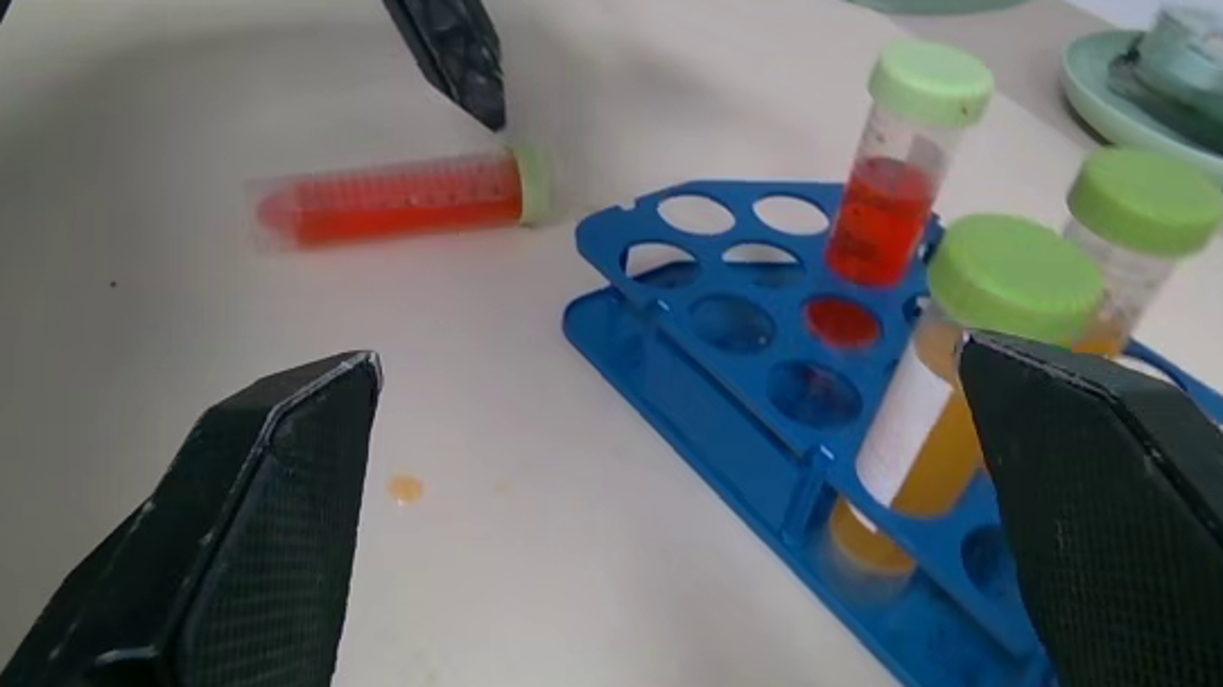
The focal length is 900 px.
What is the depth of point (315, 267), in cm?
34.1
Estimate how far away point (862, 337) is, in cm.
28.4
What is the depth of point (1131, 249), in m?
0.220
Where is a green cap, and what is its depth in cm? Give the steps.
Pixel: (1004, 276)
Opposite edges: (940, 244), (1088, 318)
Size in the image = √((1088 − 940)² + (318 − 244)²) = 165 px
Physical size ≈ 3.3 cm
Distance = focal length × physical size ÷ size in the image = 900 × 3.3 ÷ 165 = 18.0 cm
